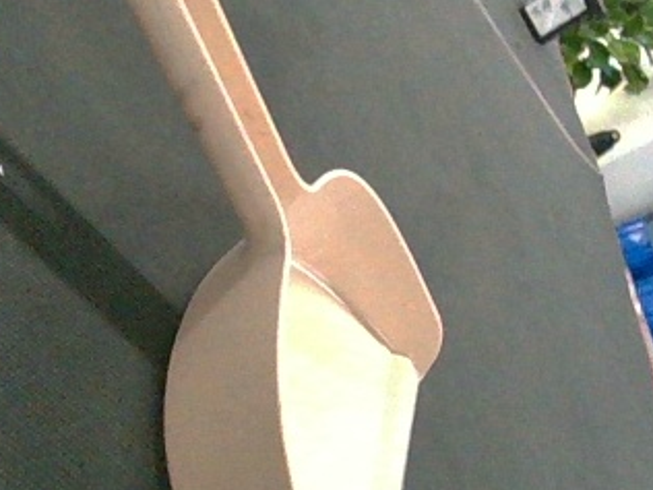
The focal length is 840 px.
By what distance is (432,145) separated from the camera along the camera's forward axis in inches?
30.16

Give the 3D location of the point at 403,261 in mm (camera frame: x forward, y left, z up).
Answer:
(434, -39, -9)

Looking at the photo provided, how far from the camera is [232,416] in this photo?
255mm

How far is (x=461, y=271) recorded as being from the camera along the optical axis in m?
0.68

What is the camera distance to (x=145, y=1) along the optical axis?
0.24 m

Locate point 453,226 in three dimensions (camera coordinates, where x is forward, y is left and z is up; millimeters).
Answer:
(718, -106, 16)

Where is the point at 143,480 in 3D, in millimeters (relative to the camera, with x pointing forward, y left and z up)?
(278, 63, -81)

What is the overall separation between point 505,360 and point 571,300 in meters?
0.32

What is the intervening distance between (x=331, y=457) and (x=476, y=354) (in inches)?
10.61

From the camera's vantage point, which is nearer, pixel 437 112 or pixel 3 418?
pixel 3 418

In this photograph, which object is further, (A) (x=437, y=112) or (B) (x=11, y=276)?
(A) (x=437, y=112)

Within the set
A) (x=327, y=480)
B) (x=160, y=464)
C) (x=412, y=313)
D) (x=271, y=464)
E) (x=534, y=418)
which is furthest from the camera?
(x=534, y=418)

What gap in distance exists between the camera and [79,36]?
1.188 ft

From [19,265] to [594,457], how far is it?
2.113 feet

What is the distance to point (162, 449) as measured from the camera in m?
0.29

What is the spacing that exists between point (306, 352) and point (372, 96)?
1.117 ft

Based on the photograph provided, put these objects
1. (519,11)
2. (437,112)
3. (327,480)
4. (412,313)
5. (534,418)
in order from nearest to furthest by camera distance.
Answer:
(327,480) < (412,313) < (534,418) < (437,112) < (519,11)

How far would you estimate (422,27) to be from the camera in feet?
3.04

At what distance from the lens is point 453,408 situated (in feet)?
1.79

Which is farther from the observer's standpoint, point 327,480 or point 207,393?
point 327,480

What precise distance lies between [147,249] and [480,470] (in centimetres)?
30.0

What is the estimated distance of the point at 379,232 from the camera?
416 mm

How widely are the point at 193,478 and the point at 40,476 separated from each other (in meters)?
0.05
